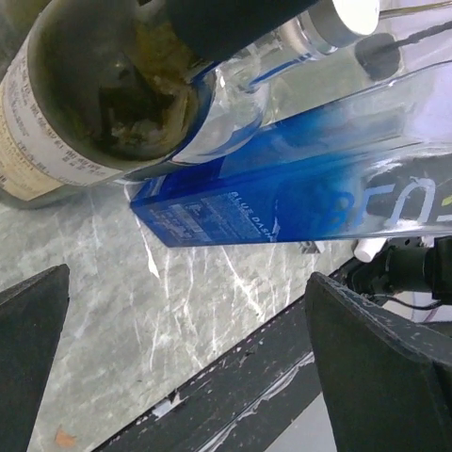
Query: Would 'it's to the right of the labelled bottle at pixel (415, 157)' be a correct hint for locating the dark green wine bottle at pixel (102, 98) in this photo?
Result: no
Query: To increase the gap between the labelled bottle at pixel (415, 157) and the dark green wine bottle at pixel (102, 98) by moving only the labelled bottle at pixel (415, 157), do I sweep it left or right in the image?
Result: right
